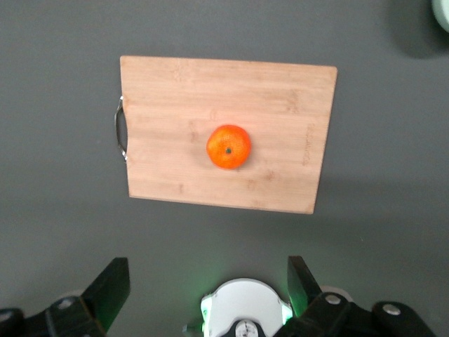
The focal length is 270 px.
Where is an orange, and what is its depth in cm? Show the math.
Location: (228, 147)
Edge pixels: (219, 166), (239, 126)
Size in pixels = √((239 − 219)² + (166 − 126)²) = 45 px
Real size ≈ 6.8 cm
Distance from the camera = focal length × real size / size in pixels = 270 × 6.8 / 45 = 40.8 cm
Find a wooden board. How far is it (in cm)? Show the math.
Location: (178, 100)
Edge pixels: (127, 127), (325, 140)
Size in pixels = √((325 − 127)² + (140 − 127)²) = 198 px
Real size ≈ 32.4 cm
Distance from the camera = focal length × real size / size in pixels = 270 × 32.4 / 198 = 44.2 cm
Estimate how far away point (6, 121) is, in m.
0.481
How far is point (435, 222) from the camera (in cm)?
46.5
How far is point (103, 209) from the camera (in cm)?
51.9
